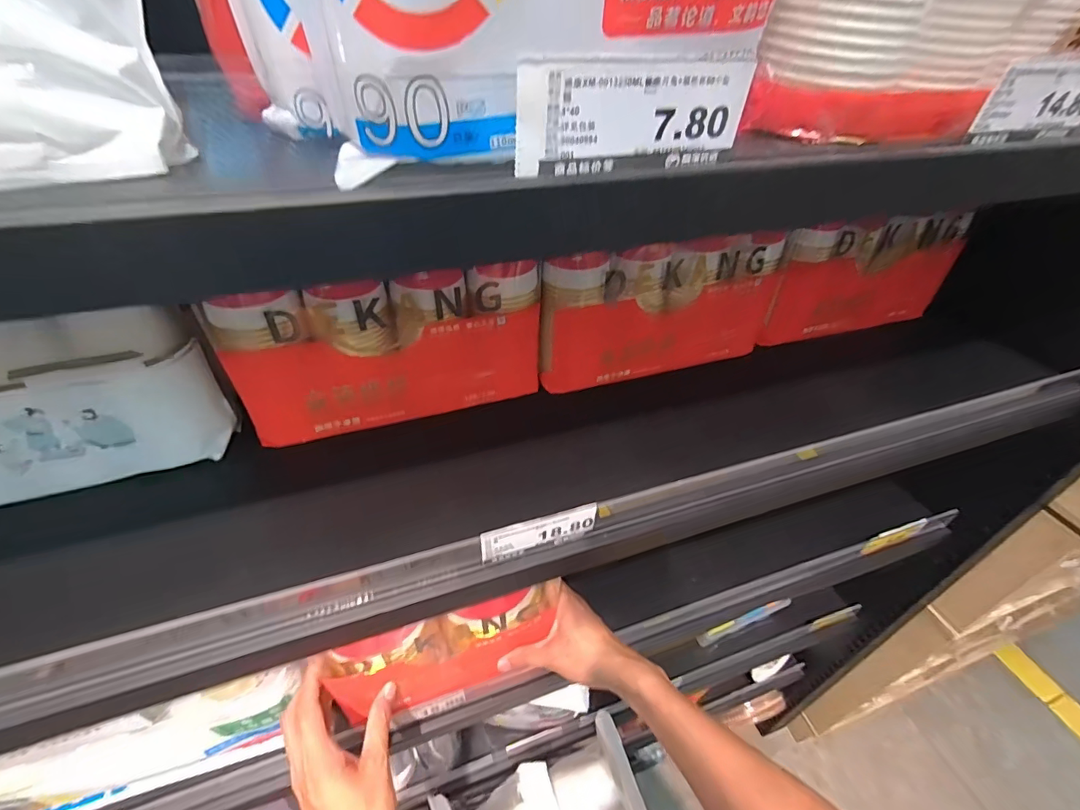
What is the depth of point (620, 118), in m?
0.184
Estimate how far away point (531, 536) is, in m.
0.355
